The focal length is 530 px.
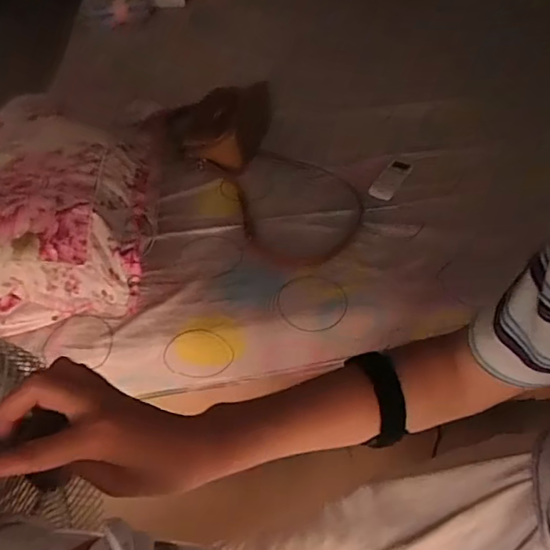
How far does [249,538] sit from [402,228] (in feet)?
1.95

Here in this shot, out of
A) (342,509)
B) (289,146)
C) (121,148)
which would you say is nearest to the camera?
(342,509)

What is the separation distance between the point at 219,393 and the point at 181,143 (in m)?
0.57

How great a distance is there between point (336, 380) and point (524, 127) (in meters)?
1.28

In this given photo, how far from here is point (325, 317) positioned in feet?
2.90

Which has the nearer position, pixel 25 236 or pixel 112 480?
pixel 112 480

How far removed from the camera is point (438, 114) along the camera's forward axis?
1491 mm

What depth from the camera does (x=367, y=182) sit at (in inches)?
44.31

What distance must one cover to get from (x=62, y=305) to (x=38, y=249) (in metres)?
0.10

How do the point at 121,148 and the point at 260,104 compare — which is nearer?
the point at 121,148

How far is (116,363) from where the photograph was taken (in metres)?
0.86

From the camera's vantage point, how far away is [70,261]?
2.652ft

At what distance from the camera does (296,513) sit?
2.619ft

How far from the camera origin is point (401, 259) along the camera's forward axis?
0.95 m

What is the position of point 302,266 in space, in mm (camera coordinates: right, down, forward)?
(49, -16, 948)

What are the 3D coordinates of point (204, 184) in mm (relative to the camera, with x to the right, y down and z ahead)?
(-152, -194, 1139)

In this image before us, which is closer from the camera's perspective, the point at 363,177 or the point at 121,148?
the point at 121,148

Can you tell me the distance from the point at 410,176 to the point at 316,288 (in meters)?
0.40

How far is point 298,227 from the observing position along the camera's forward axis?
3.324ft

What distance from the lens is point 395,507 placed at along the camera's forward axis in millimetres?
566

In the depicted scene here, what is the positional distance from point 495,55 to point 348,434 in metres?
1.36

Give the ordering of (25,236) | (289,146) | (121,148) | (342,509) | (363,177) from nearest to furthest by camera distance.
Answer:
(342,509)
(25,236)
(121,148)
(363,177)
(289,146)

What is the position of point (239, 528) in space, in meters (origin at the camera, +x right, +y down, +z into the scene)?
(-0.052, 0.371, 0.777)
